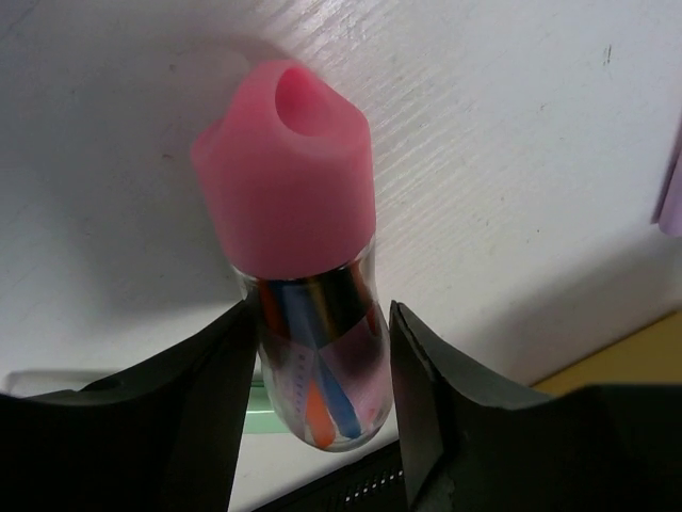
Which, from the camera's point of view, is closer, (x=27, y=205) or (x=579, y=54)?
(x=27, y=205)

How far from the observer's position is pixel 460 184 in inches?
5.99

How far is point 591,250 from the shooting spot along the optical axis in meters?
0.211

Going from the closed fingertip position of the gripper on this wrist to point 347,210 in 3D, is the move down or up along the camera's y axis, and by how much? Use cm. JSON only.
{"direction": "up", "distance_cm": 2.9}

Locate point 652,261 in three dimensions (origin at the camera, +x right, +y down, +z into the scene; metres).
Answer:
(0.181, 0.000, 0.240)

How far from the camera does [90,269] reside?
0.125 metres

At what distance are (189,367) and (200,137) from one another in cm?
5.9

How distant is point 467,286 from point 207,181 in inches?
5.31

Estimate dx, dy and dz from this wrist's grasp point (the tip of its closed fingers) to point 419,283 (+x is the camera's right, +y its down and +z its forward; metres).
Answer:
(0.040, -0.007, 0.032)

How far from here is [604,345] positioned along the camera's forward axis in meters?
0.296

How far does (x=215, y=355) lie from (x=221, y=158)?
1.75 inches

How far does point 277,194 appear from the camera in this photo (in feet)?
0.308

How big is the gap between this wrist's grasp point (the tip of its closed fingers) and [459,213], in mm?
64

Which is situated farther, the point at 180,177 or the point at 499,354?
the point at 499,354

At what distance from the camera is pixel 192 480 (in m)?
0.079

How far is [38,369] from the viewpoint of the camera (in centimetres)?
14.3

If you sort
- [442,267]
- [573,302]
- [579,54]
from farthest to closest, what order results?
[573,302] → [442,267] → [579,54]

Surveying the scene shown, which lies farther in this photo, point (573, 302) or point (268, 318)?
point (573, 302)

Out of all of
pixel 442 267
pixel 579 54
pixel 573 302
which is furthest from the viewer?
pixel 573 302

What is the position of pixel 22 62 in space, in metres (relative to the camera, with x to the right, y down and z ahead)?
(-0.068, -0.043, 0.088)

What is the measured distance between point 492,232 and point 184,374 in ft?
0.453

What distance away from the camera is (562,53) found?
13.1cm

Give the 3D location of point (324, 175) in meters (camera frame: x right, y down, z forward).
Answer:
(-0.004, -0.020, 0.096)

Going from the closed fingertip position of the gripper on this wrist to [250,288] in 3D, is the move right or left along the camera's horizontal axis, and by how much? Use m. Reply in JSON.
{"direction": "left", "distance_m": 0.019}

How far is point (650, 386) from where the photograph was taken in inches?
1.32
